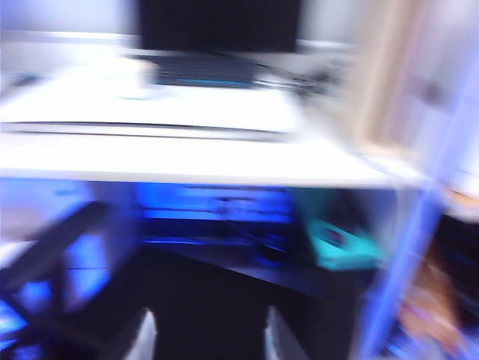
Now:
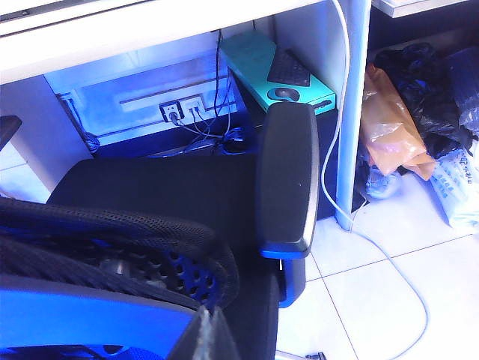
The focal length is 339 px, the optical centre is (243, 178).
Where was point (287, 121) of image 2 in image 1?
[341, 293]
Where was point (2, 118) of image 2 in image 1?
[97, 202]
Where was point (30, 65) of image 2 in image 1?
[140, 174]
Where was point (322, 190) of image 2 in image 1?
hidden
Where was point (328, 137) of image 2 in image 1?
[364, 289]
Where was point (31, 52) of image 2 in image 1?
[142, 162]
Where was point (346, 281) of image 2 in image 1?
out of view
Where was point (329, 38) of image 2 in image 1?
[386, 207]
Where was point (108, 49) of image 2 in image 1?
[205, 179]
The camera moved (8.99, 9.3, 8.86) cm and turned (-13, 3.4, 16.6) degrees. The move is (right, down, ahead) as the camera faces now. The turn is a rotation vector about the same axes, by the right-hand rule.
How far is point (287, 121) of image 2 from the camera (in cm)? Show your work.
Match in image 1: (341, 293)
Lens distortion: small
Without the rotation = (341, 293) rotated by (13, -3.4, -16.6) degrees = (333, 184)
Shift in y = 184 - 121 = 63 px
Pixels from centre = 184 - 178 = 6 px
Depth = (focal length * move down - pixels from centre * move ahead) / shift = (339 * 9.3 - 6 * 8.86) / 63 = (3152.7 - 53.16) / 63 = 3099.54 / 63 = 49.2 cm
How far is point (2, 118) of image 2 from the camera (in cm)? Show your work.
Match in image 1: (97, 202)
Lens distortion: small
Without the rotation = (97, 202) rotated by (13, -3.4, -16.6) degrees = (76, 170)
Shift in x = 76 - 2 = 74 px
Pixels from centre = 76 - 243 = -167 px
Depth = (focal length * move right - pixels from centre * move ahead) / shift = (339 * 8.99 - (-167) * 8.86) / 74 = (3047.61 - (-1479.62)) / 74 = 4527.23 / 74 = 61.2 cm
